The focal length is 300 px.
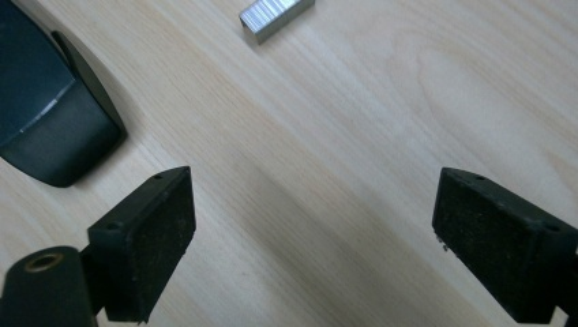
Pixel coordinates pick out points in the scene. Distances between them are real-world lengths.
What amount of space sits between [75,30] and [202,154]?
0.093m

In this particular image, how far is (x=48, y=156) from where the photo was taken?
12.4 cm

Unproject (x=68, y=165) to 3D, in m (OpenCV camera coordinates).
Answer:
(-0.095, 0.001, 0.127)

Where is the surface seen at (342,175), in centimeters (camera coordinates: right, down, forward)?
(2.4, 0.5, 13.0)

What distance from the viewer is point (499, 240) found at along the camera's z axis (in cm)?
6.8

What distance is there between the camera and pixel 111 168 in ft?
0.451

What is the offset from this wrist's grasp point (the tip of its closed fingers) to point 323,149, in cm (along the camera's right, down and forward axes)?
(0.7, -1.3, 1.9)

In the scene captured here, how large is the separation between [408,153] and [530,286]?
74 millimetres

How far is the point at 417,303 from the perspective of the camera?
12.2cm

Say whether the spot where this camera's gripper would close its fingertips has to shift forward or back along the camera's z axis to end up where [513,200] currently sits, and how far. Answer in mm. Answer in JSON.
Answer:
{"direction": "back", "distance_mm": 43}

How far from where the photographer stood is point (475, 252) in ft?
0.249

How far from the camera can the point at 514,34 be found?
0.132 meters

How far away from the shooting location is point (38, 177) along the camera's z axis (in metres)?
0.124

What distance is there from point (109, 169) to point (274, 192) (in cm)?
7.8

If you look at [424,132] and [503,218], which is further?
[424,132]

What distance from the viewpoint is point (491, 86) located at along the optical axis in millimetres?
130

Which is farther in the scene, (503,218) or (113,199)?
(113,199)

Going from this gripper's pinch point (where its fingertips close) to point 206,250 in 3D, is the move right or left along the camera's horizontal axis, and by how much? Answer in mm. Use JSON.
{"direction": "left", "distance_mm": 45}

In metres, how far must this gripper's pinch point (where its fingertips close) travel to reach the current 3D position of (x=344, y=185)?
0.023

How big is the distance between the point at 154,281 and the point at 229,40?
113mm

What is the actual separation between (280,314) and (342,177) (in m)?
0.064

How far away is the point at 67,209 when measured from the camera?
137 mm

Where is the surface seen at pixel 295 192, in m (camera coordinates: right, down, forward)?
(0.003, 0.013, 0.130)

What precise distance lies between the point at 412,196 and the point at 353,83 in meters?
0.056

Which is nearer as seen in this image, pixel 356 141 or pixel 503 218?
pixel 503 218
